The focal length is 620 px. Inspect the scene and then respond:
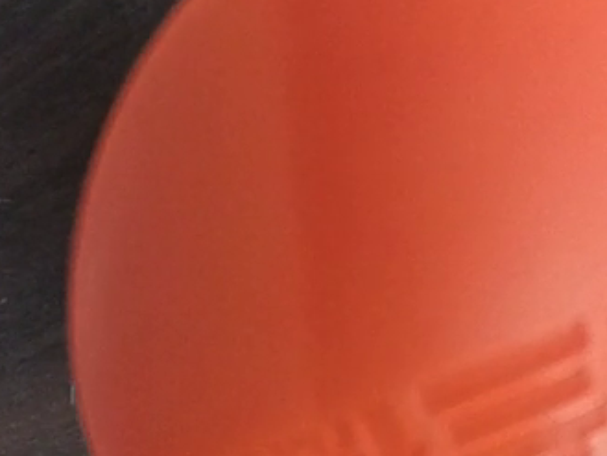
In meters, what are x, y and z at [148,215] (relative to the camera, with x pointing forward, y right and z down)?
(0.030, -0.008, -0.001)

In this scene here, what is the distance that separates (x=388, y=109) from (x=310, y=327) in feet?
0.036

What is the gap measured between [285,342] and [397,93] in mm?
13

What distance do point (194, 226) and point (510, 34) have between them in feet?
0.057

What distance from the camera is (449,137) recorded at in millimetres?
28

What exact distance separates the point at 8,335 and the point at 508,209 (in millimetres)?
154

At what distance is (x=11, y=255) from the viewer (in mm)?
147

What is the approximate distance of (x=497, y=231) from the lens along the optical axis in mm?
27

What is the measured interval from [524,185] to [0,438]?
173 mm

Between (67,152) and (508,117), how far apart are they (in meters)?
0.132

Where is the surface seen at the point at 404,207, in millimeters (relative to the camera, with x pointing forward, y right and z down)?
(28, 5, -1)

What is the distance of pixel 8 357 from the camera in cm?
15.2

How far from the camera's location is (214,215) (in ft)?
0.096

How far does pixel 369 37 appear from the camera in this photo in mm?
28

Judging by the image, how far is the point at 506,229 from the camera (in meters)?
0.027

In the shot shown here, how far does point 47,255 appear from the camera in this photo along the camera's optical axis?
0.477 feet

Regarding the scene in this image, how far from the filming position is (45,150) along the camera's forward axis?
0.142 meters

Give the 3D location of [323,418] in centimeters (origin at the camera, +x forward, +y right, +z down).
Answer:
(3.0, 0.1, 0.9)
